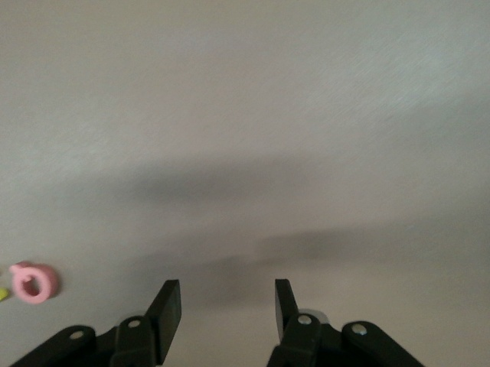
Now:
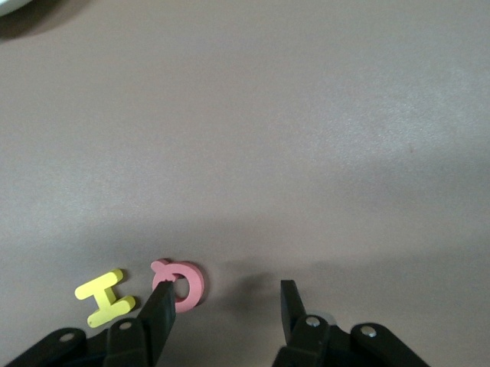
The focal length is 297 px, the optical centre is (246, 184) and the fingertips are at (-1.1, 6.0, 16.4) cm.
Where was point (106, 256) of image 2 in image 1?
out of view
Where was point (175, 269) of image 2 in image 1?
[30, 271]
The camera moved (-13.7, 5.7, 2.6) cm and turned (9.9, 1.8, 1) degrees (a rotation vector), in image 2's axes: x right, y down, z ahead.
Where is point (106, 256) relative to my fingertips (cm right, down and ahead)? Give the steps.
Match in image 1: out of view, so can't triangulate
Depth by eye ~ 20.3 cm
Right of the camera ~ -9.7 cm
Down from the camera ~ 5.0 cm
Offset = (right, down, depth) - fingertips = (-9.7, 5.0, 20.3) - (-1.1, 6.0, 16.4) = (-8.6, -1.0, 3.9) cm
Between the fingers? no
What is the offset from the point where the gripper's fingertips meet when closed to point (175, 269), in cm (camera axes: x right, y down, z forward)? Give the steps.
Match in image 1: (30, 271)
Lens distortion: small
Corrected for the turn = (30, 271) rotated by (-9.9, -1.8, -1) degrees = (1, 338)
Disparity in x = 1 - 175 = -174 px
Pixels from centre = 1 - 246 = -245 px
Depth = (focal length * move right - pixels from centre * move ahead) / disparity = (297 * (-13.7) - (-245) * 2.6) / (-174) = (-4068.9 - (-637)) / (-174) = -3431.9 / (-174) = 19.7 cm
Right of the camera = (x - centre x) * depth / focal length = (175 - 246) * 19.7 / 297 = -4.7 cm
Down from the camera = (y - centre y) * depth / focal length = (269 - 184) * 19.7 / 297 = 5.6 cm
Offset = (right, down, depth) - fingertips = (-4.7, 5.6, 19.7) - (-1.1, 6.0, 16.4) = (-3.6, -0.4, 3.3) cm
Between the fingers? no
